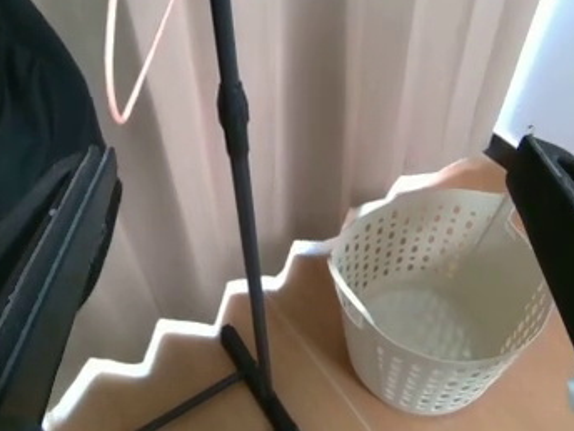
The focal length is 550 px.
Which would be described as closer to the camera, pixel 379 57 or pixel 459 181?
pixel 379 57

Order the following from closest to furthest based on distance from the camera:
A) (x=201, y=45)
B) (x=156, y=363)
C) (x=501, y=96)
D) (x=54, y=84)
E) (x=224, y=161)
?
(x=54, y=84), (x=201, y=45), (x=224, y=161), (x=156, y=363), (x=501, y=96)

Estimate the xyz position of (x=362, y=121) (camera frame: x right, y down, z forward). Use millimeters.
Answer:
(169, -216, 1240)

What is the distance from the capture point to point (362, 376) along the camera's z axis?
119.2cm

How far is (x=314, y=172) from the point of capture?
49.88 inches

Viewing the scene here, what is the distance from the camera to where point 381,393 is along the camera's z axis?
117.1 cm

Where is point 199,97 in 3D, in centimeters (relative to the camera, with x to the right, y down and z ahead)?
(-15.6, -20.9, 95.6)

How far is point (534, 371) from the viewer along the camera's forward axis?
4.154 feet

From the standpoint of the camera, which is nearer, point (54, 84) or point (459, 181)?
point (54, 84)

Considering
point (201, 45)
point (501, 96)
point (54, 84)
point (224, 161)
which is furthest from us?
point (501, 96)

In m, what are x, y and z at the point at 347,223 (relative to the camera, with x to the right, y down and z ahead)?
(0.158, 0.016, 1.465)

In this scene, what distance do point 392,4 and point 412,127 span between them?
0.401 meters

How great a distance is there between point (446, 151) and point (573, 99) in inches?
13.37

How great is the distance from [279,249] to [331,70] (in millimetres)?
506

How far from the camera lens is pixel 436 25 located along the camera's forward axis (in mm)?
1163

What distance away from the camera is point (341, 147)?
4.083ft

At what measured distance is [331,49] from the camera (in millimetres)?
1027

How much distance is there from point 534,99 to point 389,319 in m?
0.716

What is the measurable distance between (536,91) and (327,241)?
683 millimetres

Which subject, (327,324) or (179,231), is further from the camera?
(327,324)

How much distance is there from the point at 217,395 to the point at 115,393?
0.752ft

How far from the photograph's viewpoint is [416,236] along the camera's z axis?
1263mm

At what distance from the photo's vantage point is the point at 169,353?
4.279ft
